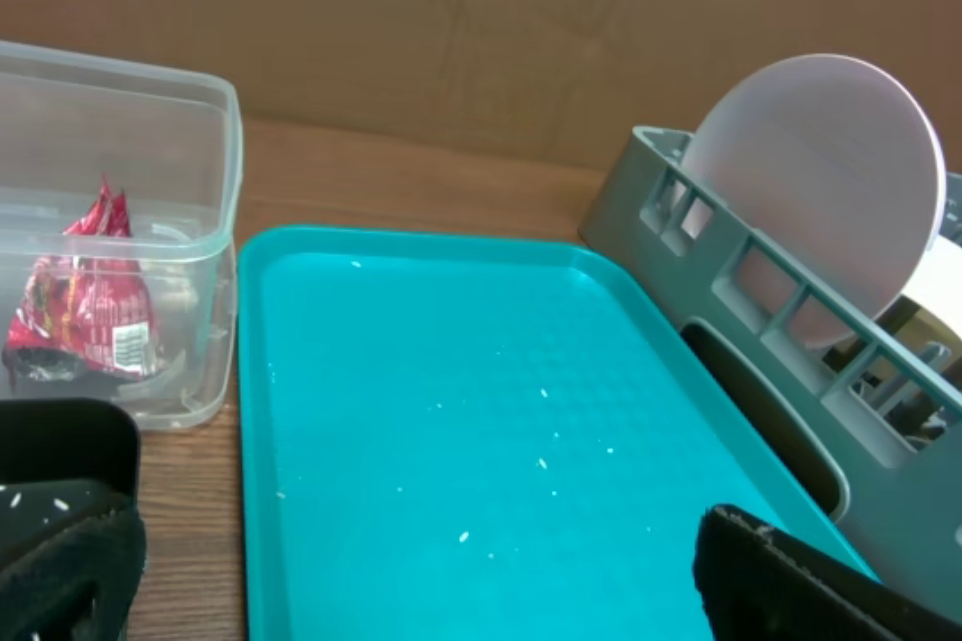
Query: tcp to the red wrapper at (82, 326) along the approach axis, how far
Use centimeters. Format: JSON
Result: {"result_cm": 14.1}
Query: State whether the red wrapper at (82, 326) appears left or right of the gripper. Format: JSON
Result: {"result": "left"}
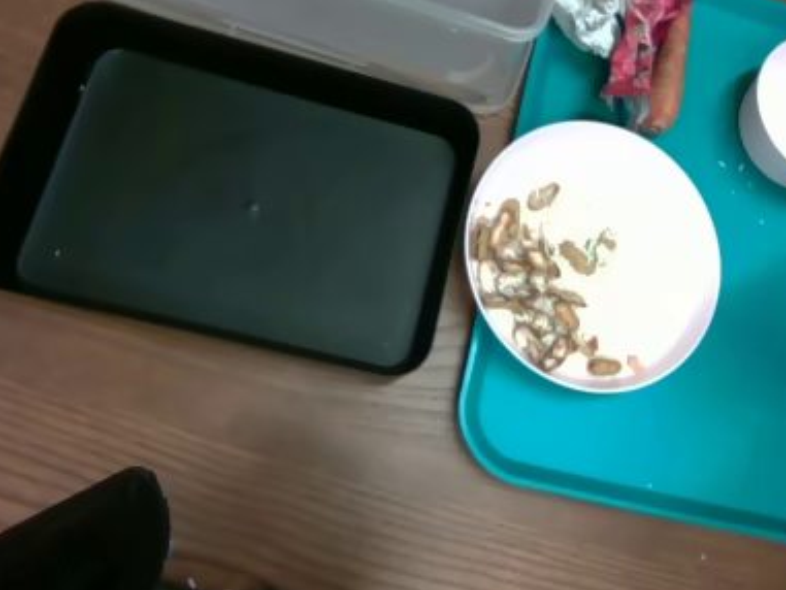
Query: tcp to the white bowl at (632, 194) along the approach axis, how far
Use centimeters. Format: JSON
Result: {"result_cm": 38.1}
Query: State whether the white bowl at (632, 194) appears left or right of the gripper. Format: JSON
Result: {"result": "right"}
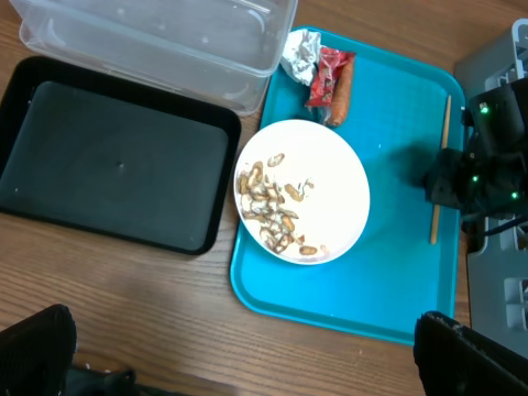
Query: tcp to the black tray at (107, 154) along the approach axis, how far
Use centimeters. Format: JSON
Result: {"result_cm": 34.9}
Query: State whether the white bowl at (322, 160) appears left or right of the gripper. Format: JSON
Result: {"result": "right"}
